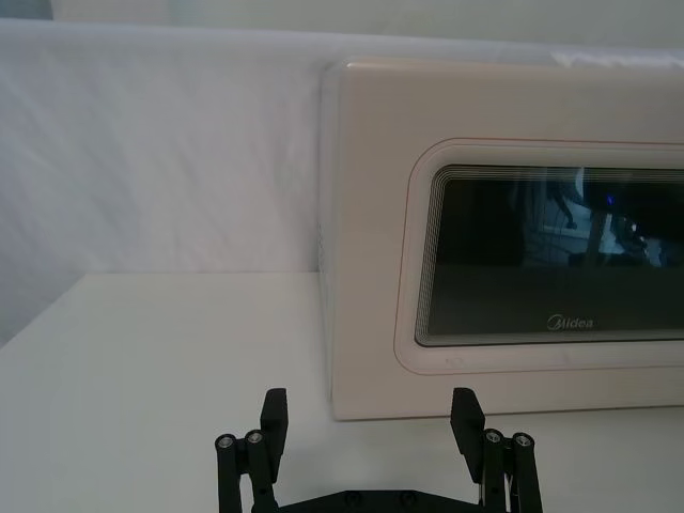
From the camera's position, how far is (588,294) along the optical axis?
287mm

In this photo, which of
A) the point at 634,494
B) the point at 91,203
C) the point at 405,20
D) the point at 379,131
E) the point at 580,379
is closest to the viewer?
the point at 379,131

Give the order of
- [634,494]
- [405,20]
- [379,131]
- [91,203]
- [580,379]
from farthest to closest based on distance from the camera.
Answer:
[405,20] > [91,203] > [580,379] > [634,494] > [379,131]

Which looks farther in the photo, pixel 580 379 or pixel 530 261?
pixel 580 379

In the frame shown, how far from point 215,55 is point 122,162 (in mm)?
165

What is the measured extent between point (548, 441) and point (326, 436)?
0.511 ft

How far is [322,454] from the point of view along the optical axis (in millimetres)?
279

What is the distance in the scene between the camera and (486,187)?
24.7 cm

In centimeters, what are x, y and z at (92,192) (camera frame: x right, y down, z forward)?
(-30.0, -7.5, 49.8)

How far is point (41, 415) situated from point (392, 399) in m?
0.254

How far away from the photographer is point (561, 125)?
0.765ft

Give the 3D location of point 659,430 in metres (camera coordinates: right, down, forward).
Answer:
(0.233, 0.129, 0.311)

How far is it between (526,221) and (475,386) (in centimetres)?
12.0

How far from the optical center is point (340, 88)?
21.8cm

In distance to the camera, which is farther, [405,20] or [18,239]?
[405,20]

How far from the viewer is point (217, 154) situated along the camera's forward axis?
0.499 m

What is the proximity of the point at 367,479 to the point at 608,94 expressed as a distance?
264mm

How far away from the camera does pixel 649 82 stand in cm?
23.0

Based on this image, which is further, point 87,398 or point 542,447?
point 87,398

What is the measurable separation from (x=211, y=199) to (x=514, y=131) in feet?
1.266

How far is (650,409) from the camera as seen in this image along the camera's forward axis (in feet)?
1.088

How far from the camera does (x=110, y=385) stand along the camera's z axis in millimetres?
338

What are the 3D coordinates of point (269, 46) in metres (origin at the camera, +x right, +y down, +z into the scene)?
(-0.083, -0.231, 0.462)
